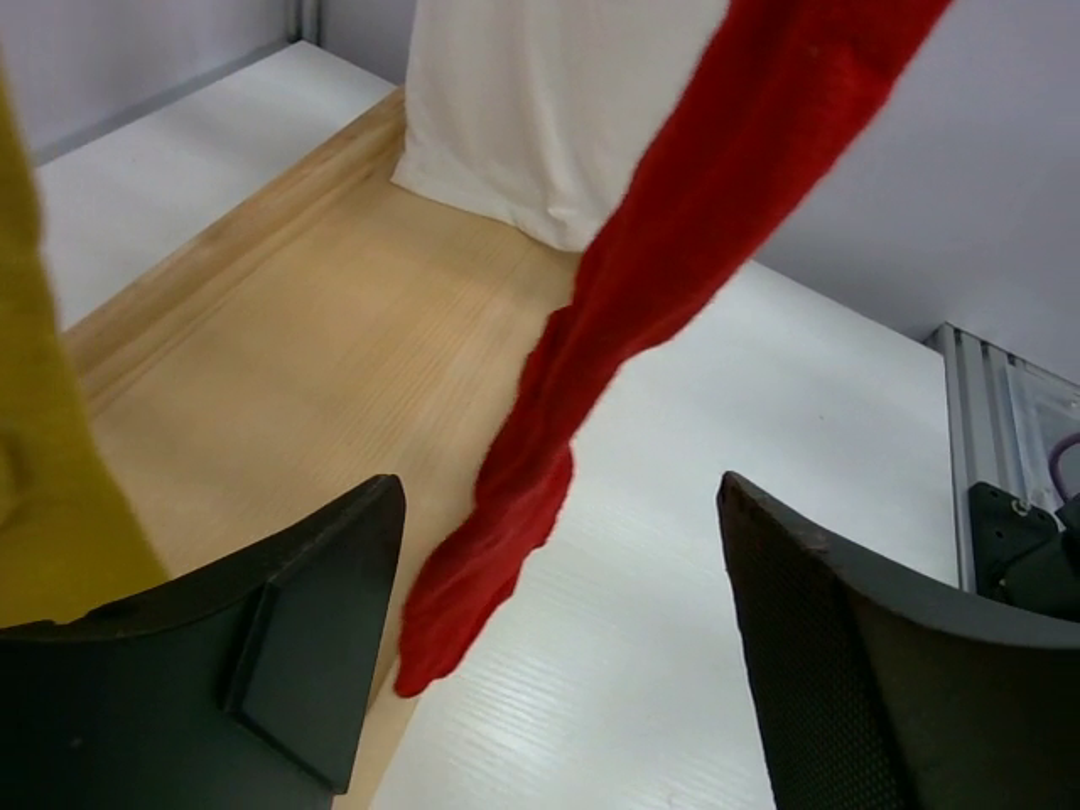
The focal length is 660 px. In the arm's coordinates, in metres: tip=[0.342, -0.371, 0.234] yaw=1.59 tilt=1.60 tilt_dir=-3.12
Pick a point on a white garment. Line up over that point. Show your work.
White garment: pixel (537, 100)
Going straight down, the gripper lands at: (441, 742)
Error right in the image ≈ 0.008 m
Error up in the image ≈ 0.394 m
Image right, in the arm's axes = (cos(yaw), sin(yaw)) = (cos(1.59), sin(1.59)) = (-0.019, 1.000)
Image up, in the arm's axes = (-sin(yaw), cos(yaw)) = (-1.000, -0.019)
Move = error right × image right + error up × image up = 0.008 × (-0.019, 1.000) + 0.394 × (-1.000, -0.019) = (-0.394, 0.001) m
Goal = tip + move = (0.342, -0.371) + (-0.394, 0.001) = (-0.052, -0.370) m
Length of the move = √((-0.394)² + 0.001²) = 0.394 m
Lined up before the move (within 0.02 m)? 0.394 ≥ 0.02, so no
